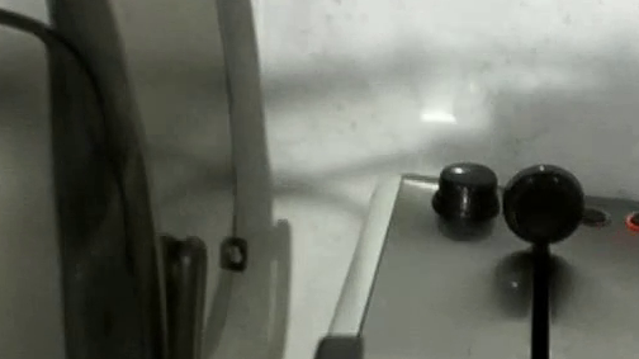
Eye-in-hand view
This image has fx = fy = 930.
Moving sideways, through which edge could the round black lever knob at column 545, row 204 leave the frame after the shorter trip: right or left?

right

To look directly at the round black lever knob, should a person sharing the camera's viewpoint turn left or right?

right

